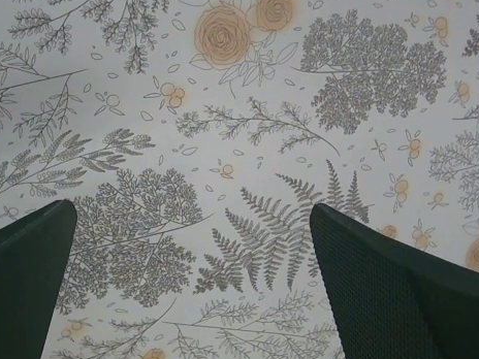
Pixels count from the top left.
Q1. Teleop check — nudging the hand 0.1 m forward, would it still be short of the fabric @ [199, 74]?
A1. yes

